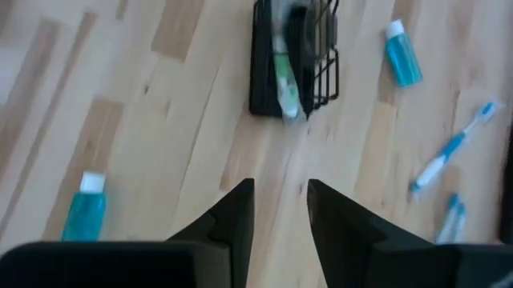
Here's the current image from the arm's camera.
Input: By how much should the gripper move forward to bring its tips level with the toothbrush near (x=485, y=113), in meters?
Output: 0.282 m
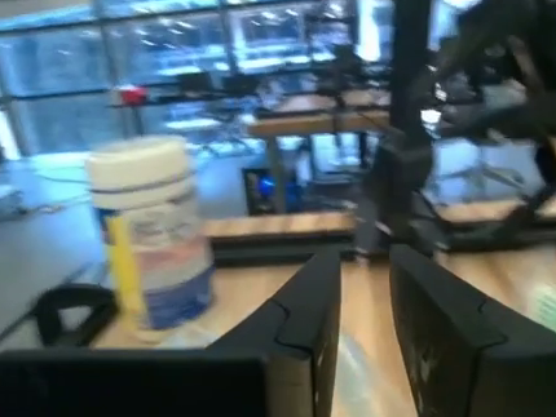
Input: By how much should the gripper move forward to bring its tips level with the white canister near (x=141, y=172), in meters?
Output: 0.289 m
